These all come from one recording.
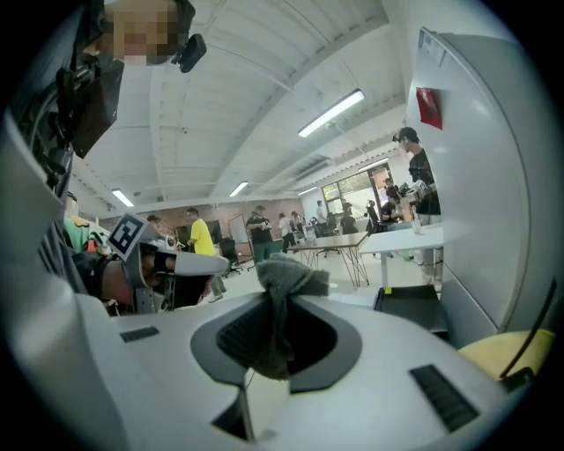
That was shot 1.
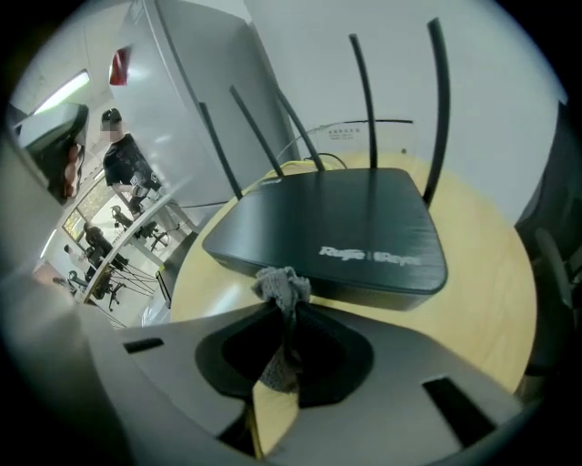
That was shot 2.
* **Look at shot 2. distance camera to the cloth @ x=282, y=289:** 0.10 m.
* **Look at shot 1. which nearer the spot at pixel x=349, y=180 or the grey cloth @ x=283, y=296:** The grey cloth @ x=283, y=296.
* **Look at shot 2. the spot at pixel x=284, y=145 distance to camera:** 0.67 m.
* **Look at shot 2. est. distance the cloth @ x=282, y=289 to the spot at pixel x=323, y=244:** 0.05 m.
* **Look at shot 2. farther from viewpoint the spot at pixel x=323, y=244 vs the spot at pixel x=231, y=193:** The spot at pixel x=231, y=193.
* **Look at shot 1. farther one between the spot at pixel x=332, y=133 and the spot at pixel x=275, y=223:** The spot at pixel x=275, y=223.
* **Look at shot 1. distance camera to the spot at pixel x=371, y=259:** 2.40 m.
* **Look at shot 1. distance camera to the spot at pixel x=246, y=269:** 3.71 m.
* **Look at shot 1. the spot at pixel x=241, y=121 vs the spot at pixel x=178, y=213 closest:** The spot at pixel x=241, y=121.
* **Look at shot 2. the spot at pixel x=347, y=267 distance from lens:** 0.09 m.
